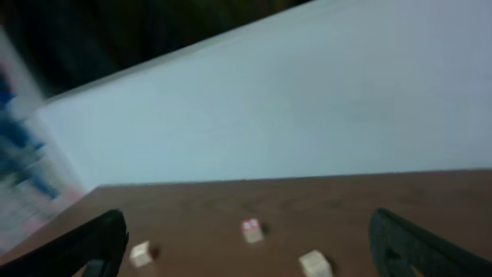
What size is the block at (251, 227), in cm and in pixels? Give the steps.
True size ~ 4.1 cm
Edges: (249, 220), (255, 241)
Size in the image = sqrt((255 - 249)**2 + (241 - 220)**2) = 22 px
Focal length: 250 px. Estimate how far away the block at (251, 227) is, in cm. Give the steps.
Distance from the camera = focal length * true size / size in the image = 250 * 4.1 / 22 = 46.6 cm
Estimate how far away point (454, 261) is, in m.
0.058
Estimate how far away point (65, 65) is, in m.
0.920
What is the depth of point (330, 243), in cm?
41.7
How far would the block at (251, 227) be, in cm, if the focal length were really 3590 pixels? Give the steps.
Distance from the camera = focal length * true size / size in the image = 3590 * 4.1 / 22 = 669.0 cm
